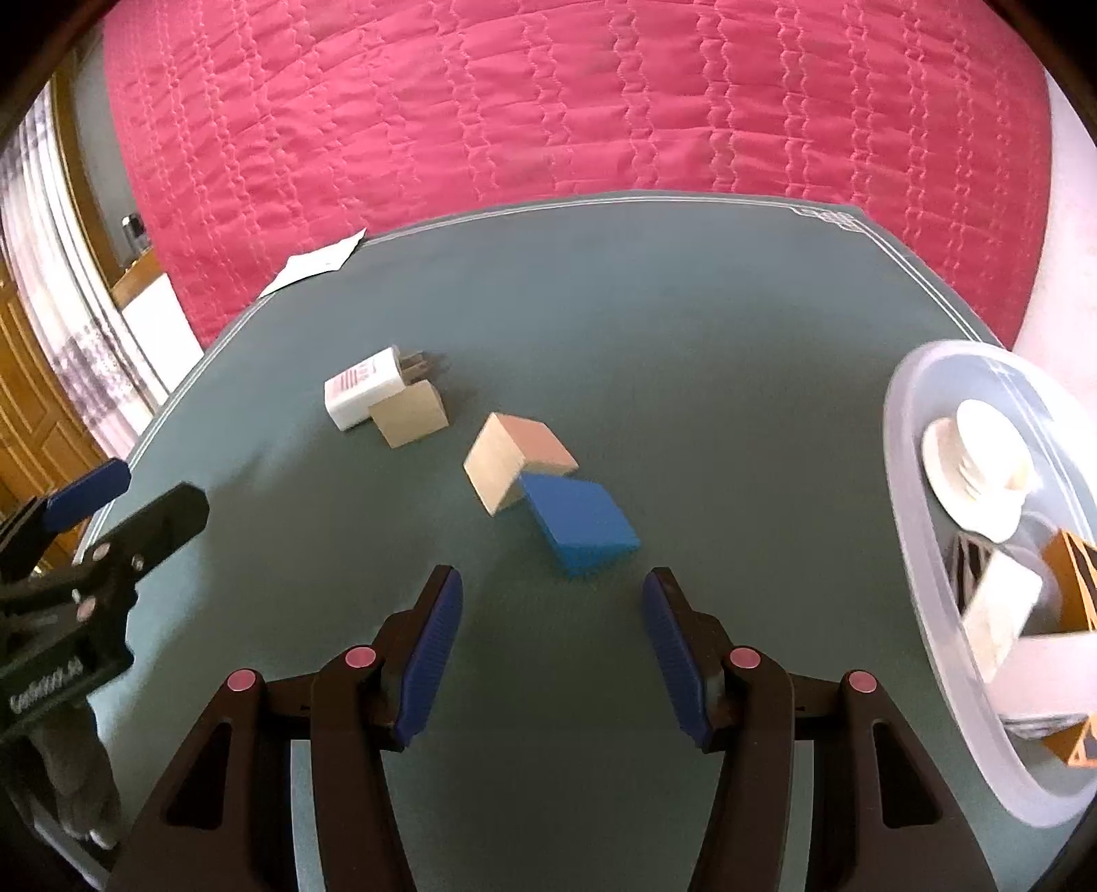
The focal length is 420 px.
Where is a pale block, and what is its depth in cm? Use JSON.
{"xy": [514, 460], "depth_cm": 14.5}
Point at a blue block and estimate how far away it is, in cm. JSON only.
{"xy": [580, 524], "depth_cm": 12.9}
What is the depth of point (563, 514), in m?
0.129
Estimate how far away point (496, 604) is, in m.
0.131
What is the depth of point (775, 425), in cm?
15.9
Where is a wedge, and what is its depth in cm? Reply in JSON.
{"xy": [410, 413], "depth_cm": 18.0}
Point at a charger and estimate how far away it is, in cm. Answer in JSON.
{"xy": [360, 395], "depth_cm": 19.2}
